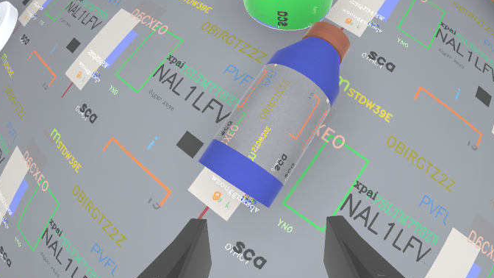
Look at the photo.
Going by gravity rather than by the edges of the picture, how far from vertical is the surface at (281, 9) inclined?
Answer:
0 degrees
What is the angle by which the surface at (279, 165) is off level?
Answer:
48 degrees
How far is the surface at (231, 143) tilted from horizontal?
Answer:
20 degrees
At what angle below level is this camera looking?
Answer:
74 degrees
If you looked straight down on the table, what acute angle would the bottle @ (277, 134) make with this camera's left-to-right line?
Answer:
56 degrees
